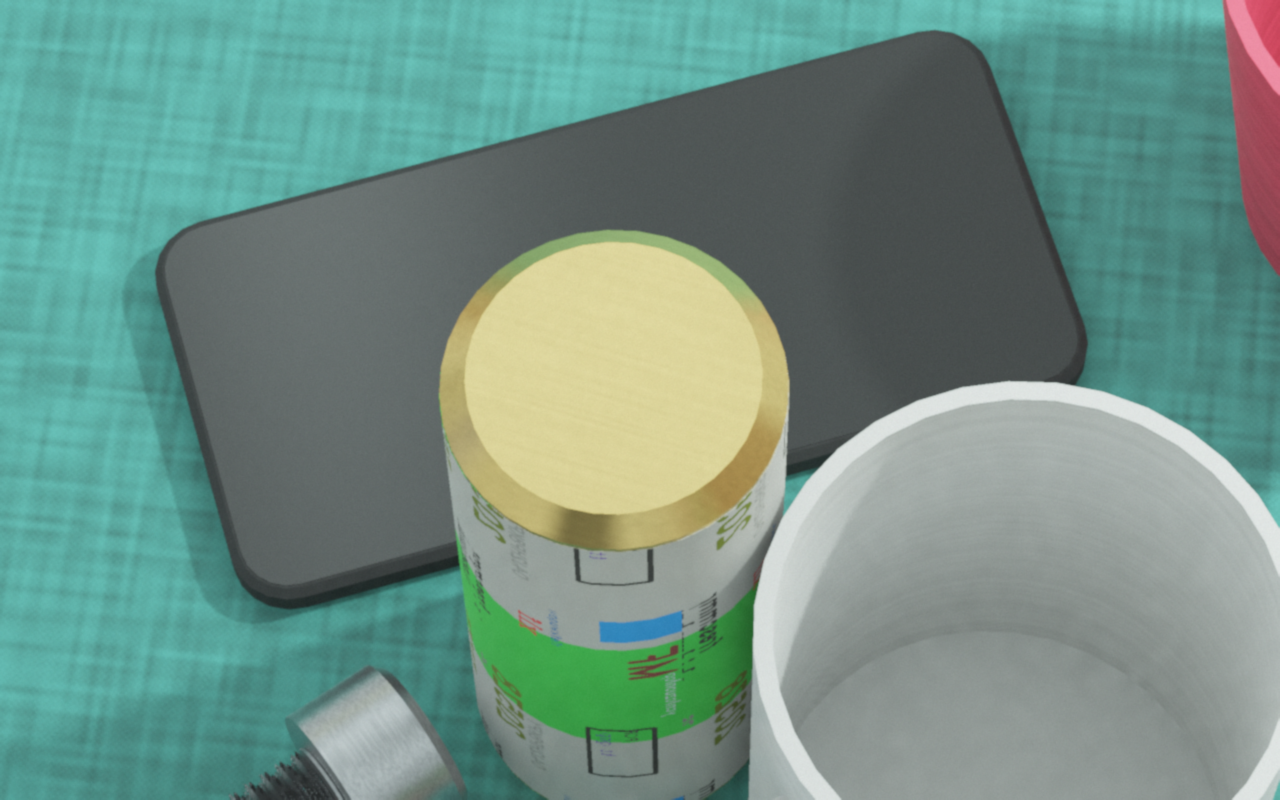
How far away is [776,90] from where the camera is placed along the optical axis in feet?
2.82

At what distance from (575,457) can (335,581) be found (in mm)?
138

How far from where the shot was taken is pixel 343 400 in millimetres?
834

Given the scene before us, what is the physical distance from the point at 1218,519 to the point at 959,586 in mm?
77

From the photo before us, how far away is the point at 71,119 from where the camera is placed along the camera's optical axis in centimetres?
86.7

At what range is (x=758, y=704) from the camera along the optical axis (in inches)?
28.15

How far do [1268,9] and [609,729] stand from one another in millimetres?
183

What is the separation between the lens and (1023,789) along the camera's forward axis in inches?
31.79

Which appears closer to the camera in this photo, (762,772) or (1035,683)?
(762,772)

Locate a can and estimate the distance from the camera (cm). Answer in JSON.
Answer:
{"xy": [615, 510], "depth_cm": 68.9}

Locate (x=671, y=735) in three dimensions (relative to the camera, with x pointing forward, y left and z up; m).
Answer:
(0.770, -0.005, -0.056)

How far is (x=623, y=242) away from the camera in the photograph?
707mm

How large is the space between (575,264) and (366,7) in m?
0.18

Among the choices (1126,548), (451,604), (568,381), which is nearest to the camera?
(568,381)

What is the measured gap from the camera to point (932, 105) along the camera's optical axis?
2.812 feet

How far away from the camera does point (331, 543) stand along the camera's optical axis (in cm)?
82.3

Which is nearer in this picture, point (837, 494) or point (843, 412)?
point (837, 494)

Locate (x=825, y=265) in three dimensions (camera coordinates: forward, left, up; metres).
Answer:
(0.844, -0.034, 0.025)
